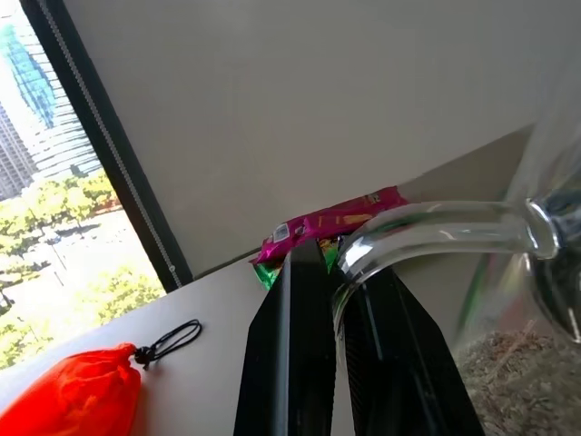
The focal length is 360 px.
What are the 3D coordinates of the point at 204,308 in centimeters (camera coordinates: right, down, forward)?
(-9.8, 9.9, 39.5)

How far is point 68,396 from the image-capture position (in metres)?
0.247

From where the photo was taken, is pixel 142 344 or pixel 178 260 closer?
pixel 142 344

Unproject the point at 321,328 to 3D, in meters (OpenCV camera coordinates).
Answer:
(0.005, 0.019, 0.063)

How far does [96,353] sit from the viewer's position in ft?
0.960

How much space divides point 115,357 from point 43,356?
6.28 inches

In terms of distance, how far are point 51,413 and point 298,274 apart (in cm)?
25.6

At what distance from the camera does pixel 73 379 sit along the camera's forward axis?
26.1 cm

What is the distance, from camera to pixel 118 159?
558 mm

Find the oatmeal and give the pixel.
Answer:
[531, 382]

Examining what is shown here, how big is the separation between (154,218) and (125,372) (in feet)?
1.124

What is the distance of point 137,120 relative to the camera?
21.67 inches

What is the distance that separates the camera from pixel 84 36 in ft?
1.651

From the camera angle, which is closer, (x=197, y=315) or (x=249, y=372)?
(x=249, y=372)

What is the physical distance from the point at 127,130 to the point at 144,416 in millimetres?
426

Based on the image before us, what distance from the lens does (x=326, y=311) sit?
2.61 inches

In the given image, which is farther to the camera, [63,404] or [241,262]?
[241,262]

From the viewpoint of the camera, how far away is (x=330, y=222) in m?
0.421
